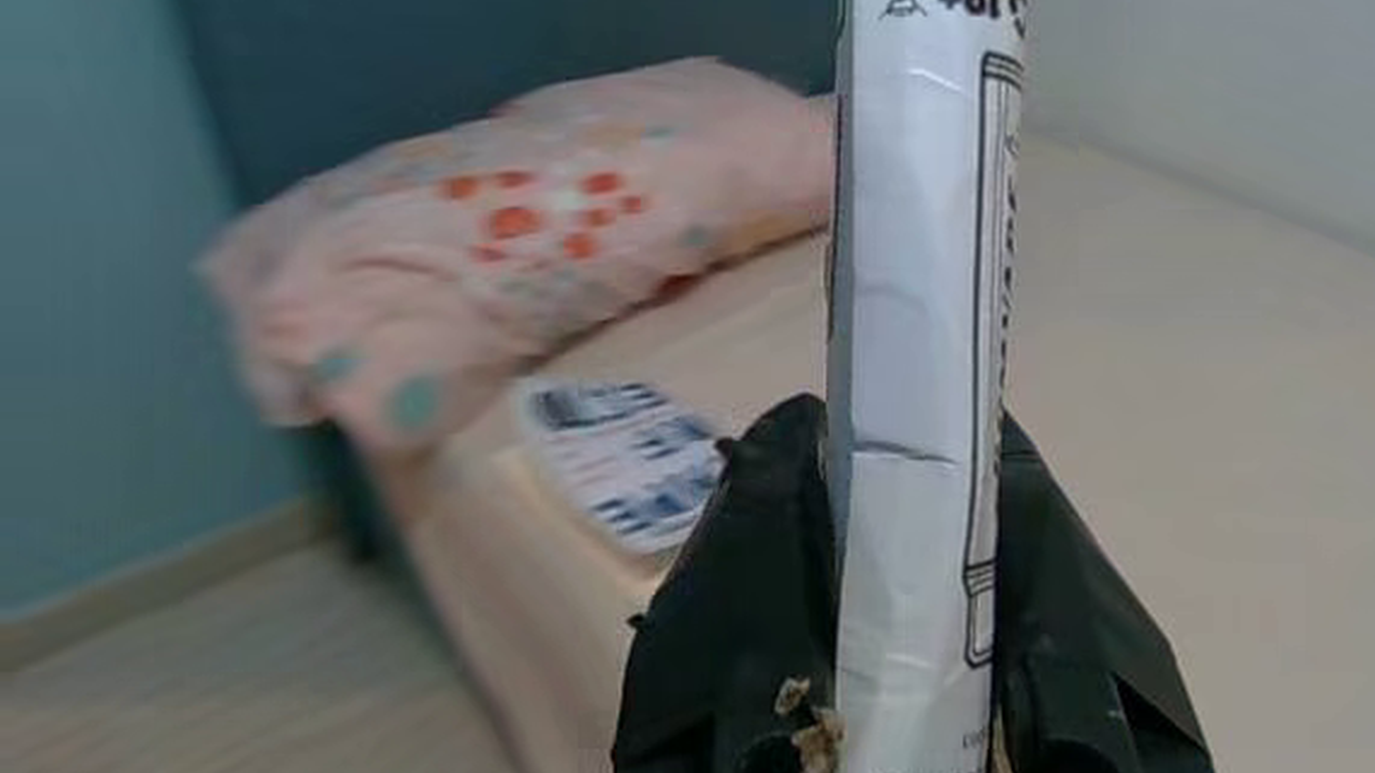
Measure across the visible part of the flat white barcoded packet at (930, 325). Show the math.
Real size ≈ 1.3 cm
Opposite edges: (832, 322), (1007, 328)
Size in pixels = √((1007 - 832)² + (328 - 322)²) = 175 px
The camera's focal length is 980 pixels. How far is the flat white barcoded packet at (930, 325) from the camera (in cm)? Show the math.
Distance from the camera = focal length · real size / size in pixels = 980 · 1.3 / 175 = 7.3 cm
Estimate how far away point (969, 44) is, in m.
0.070
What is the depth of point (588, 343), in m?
0.869
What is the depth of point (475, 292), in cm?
78.8
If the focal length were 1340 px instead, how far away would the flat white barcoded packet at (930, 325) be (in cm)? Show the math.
Distance from the camera = focal length · real size / size in pixels = 1340 · 1.3 / 175 = 10.0 cm
